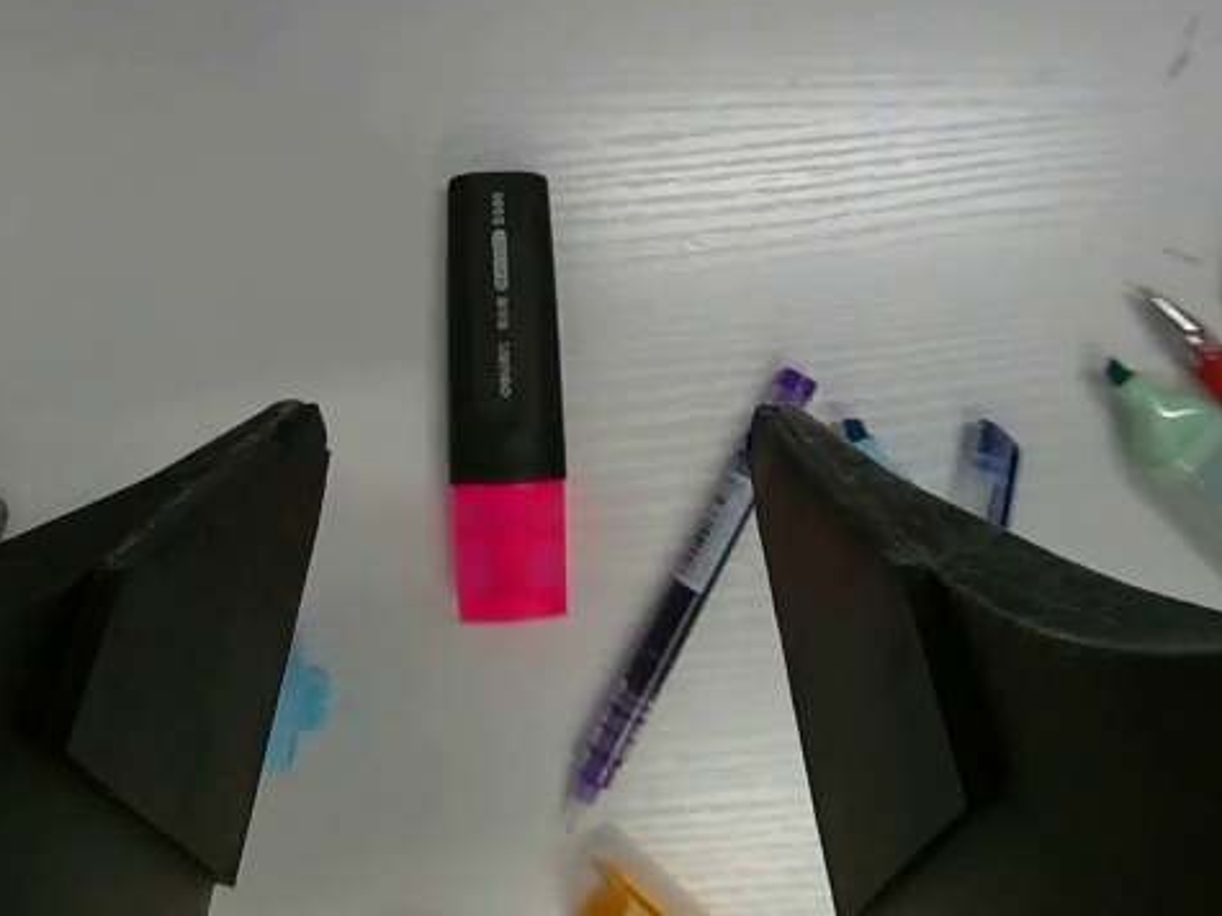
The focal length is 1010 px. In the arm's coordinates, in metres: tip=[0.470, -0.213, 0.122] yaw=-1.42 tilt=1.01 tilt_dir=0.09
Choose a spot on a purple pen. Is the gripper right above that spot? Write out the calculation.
Purple pen: pixel (626, 708)
Going straight down, the gripper lands at: (519, 425)
Gap right in the image ≈ 0.025 m
Gap up in the image ≈ -0.067 m
Image right, in the arm's axes = (cos(yaw), sin(yaw)) = (cos(-1.42), sin(-1.42)) = (0.150, -0.989)
Image up, in the arm's axes = (-sin(yaw), cos(yaw)) = (0.989, 0.150)
Move = gap right × image right + gap up × image up = 0.025 × (0.150, -0.989) + (-0.067) × (0.989, 0.150) = (-0.063, -0.035) m
Target = tip + move = (0.470, -0.213) + (-0.063, -0.035) = (0.407, -0.248) m
Length of the move = √((-0.063)² + (-0.035)²) = 0.072 m
Lined up (within 0.02 m)? 0.072 ≥ 0.02, so no
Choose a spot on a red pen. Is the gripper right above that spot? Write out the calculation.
Red pen: pixel (1220, 369)
Going straight down, the gripper lands at: (519, 425)
Gap right in the image ≈ 0.174 m
Gap up in the image ≈ 0.012 m
Image right, in the arm's axes = (cos(yaw), sin(yaw)) = (cos(-1.42), sin(-1.42)) = (0.150, -0.989)
Image up, in the arm's axes = (-sin(yaw), cos(yaw)) = (0.989, 0.150)
Move = gap right × image right + gap up × image up = 0.174 × (0.150, -0.989) + 0.012 × (0.989, 0.150) = (0.038, -0.170) m
Target = tip + move = (0.470, -0.213) + (0.038, -0.170) = (0.508, -0.383) m
Length of the move = √(0.038² + (-0.170)²) = 0.174 m
Lined up (within 0.02 m)? 0.174 ≥ 0.02, so no
